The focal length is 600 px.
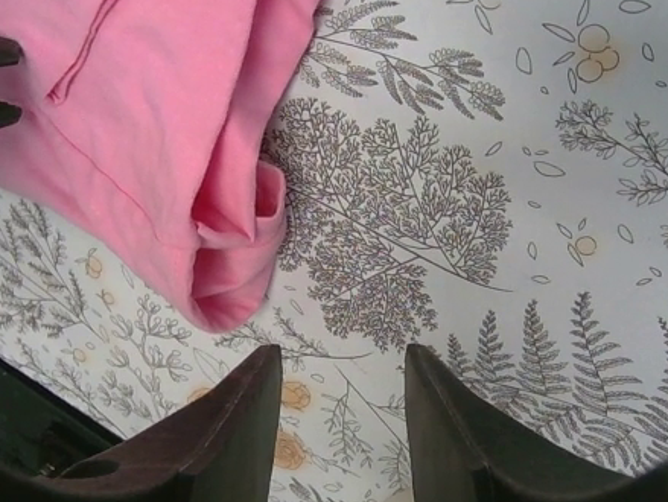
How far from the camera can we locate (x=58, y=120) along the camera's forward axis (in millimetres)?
279

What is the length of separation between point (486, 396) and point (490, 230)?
0.078 meters

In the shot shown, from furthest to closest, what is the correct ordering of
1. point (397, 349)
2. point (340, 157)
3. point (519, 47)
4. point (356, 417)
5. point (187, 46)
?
point (356, 417), point (397, 349), point (340, 157), point (187, 46), point (519, 47)

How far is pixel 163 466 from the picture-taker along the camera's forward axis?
7.4 cm

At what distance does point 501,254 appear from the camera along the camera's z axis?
234 mm

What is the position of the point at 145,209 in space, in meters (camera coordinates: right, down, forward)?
(-0.080, -0.018, 0.257)

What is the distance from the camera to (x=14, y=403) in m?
0.411

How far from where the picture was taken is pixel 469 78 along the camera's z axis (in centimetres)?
21.6

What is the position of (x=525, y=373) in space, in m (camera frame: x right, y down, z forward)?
(0.081, 0.052, 0.249)

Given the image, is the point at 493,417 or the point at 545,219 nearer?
the point at 493,417

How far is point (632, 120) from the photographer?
20.0 centimetres

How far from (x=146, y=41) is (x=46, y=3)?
2.11 inches

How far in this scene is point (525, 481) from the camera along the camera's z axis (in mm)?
67

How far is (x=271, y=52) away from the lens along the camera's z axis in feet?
0.751

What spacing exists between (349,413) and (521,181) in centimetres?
14.3

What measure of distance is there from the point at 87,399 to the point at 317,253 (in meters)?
0.204

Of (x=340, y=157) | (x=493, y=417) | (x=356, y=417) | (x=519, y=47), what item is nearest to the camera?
(x=493, y=417)

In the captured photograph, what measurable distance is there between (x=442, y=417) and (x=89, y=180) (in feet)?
0.755

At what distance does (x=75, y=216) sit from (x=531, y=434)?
0.274 metres

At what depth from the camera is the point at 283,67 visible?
23.3 cm

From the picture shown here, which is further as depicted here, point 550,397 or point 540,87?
point 550,397

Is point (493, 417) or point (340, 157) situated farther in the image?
point (340, 157)

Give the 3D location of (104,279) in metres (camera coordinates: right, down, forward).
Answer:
(-0.125, 0.016, 0.327)
